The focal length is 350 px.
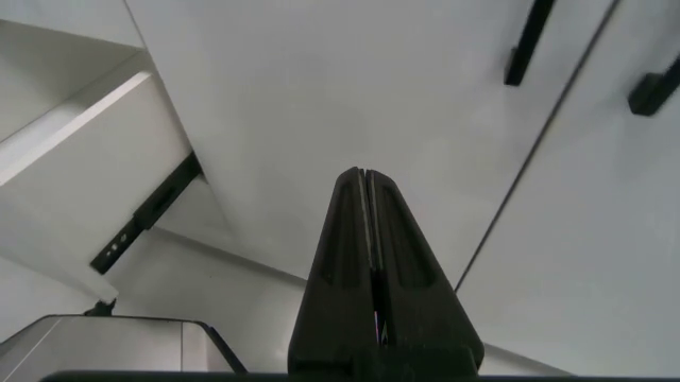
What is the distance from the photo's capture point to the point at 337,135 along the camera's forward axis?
33.2 centimetres

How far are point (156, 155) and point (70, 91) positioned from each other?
296 millimetres

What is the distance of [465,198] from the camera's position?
332 millimetres

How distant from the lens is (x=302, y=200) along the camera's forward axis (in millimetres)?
442

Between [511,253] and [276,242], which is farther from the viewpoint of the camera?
[276,242]

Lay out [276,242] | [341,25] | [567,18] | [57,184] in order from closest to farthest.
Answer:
[567,18], [341,25], [57,184], [276,242]

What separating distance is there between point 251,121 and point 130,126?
0.493 feet

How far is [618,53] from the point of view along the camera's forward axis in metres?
0.20

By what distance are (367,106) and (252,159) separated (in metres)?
0.18

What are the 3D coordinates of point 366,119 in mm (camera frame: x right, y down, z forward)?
(23, -62, 303)

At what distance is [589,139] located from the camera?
0.794 ft

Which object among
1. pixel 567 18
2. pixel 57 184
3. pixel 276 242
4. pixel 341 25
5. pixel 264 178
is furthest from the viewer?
pixel 276 242

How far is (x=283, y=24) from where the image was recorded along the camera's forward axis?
262mm

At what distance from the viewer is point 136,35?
328mm

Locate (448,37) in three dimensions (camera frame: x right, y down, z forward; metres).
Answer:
(0.072, -0.101, 0.227)

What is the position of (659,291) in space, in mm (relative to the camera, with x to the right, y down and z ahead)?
(306, 97, 329)

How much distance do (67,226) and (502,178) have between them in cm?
43.3

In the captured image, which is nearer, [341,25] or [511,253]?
[341,25]

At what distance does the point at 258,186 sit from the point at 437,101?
26.9 cm

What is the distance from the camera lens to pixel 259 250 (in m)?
0.62

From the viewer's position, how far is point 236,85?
0.33 metres

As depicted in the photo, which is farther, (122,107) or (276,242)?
(276,242)

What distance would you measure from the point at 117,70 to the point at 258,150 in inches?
16.12
